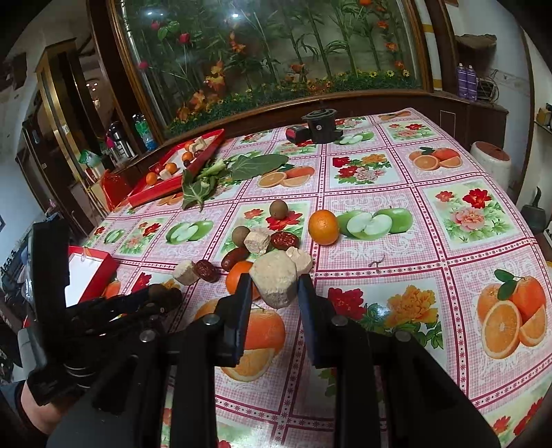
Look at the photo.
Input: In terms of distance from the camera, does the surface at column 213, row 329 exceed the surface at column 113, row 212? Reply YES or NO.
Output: NO
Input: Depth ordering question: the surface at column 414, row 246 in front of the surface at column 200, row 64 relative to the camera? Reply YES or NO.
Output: YES
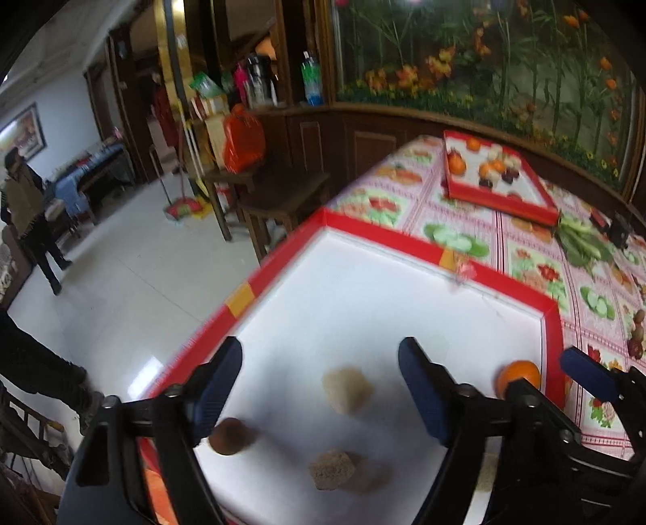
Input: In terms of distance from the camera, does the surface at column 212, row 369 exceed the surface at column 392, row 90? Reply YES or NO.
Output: NO
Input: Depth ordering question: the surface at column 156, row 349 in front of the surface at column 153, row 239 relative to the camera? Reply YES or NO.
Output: YES
